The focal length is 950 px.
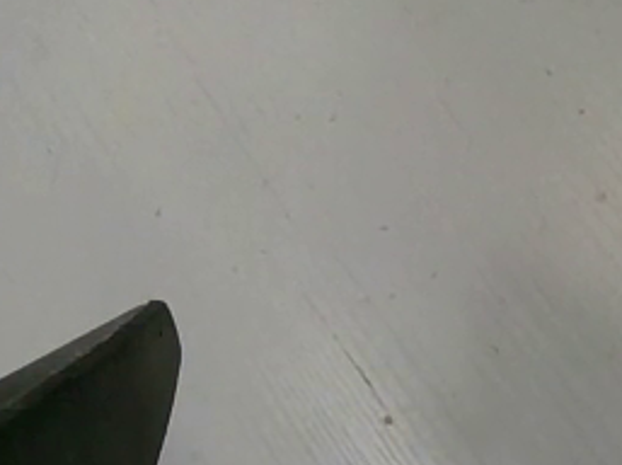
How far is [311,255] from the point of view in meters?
0.27

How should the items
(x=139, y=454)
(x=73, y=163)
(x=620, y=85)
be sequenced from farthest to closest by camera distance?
(x=73, y=163)
(x=620, y=85)
(x=139, y=454)

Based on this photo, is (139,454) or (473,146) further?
(473,146)

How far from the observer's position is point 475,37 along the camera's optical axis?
260 millimetres

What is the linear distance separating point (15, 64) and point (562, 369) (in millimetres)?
189

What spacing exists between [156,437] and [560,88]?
15.5 centimetres

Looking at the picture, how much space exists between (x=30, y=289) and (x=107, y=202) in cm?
3.5

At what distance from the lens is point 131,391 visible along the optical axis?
13.4 centimetres

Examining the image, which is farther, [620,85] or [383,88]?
[383,88]

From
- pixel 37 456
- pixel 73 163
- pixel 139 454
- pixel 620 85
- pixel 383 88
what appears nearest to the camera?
pixel 37 456

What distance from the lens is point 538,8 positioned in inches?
10.04

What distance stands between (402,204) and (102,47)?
10.5 centimetres

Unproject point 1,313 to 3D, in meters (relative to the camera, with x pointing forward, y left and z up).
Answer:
(0.298, 0.091, -0.024)

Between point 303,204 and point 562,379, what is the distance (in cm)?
8.7

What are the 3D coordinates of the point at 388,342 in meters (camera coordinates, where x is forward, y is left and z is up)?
(0.260, -0.022, -0.030)

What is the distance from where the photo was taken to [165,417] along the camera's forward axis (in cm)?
15.2

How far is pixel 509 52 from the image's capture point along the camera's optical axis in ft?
0.84

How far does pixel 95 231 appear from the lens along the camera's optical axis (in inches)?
11.46

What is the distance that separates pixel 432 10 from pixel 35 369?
17.6 centimetres

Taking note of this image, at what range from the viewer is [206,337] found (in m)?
0.28

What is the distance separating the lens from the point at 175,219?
0.28 meters

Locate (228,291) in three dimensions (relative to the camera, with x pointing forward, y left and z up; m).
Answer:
(0.276, 0.022, -0.017)
